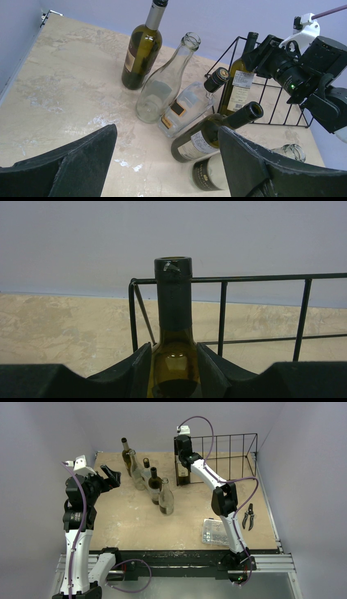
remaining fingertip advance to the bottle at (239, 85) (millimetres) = 306
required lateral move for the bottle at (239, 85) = right
